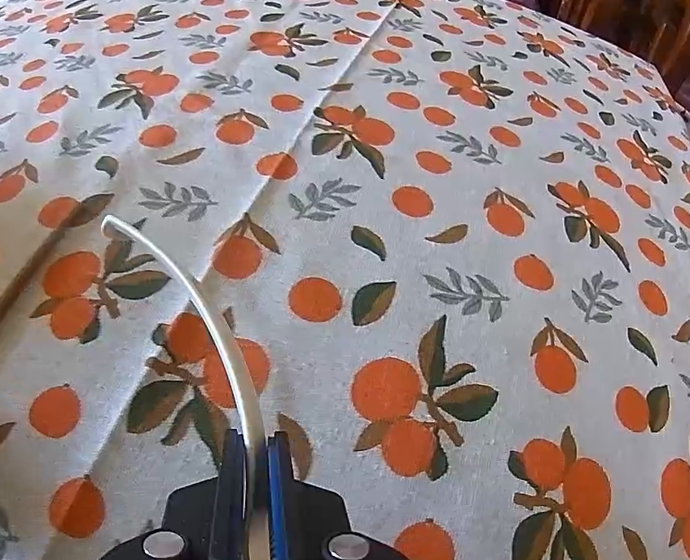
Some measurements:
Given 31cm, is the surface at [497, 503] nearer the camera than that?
Yes
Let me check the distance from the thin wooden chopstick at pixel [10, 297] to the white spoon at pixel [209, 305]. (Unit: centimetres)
8.9cm
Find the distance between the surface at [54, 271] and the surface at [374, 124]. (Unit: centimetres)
18.9cm
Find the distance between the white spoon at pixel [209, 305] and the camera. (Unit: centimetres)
18.3cm
